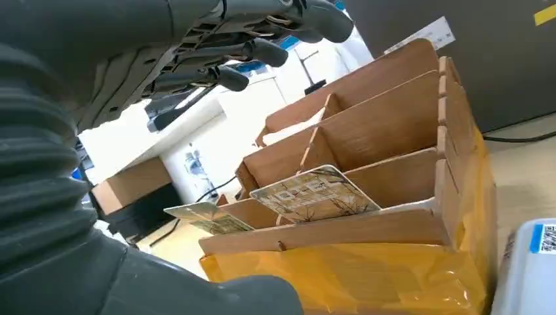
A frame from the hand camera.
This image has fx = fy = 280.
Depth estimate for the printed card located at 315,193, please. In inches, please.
Roughly 5.6 in
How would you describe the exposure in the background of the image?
Parts of the background are overexposed and appear nearly pure white.
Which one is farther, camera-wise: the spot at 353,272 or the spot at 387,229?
The spot at 353,272
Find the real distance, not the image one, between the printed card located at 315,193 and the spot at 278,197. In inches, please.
Roughly 0.9 in
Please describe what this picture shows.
A dark robotic hand is positioned above a brown compartmented organizer holding printed cards, in a tilted view of a bright indoor space.
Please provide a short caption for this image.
Robotic hand above a brown card organizer
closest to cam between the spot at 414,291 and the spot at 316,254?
The spot at 414,291
